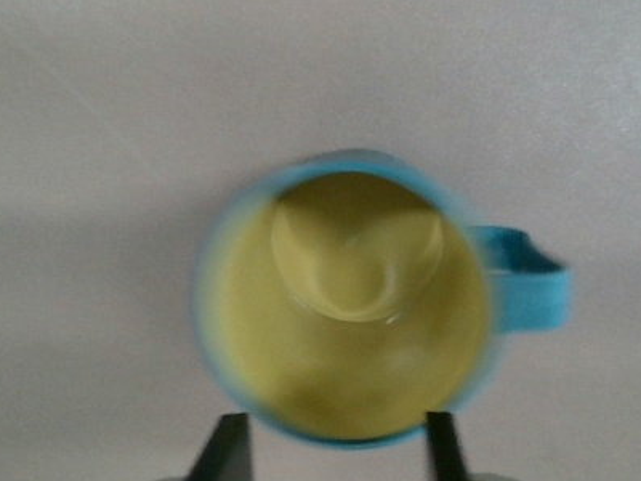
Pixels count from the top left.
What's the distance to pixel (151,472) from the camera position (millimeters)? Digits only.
280
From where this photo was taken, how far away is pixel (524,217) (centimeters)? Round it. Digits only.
26
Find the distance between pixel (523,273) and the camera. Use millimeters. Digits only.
246
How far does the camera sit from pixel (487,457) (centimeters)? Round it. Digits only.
28
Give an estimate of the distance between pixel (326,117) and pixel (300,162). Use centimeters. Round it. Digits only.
2
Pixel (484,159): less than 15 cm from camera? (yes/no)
no
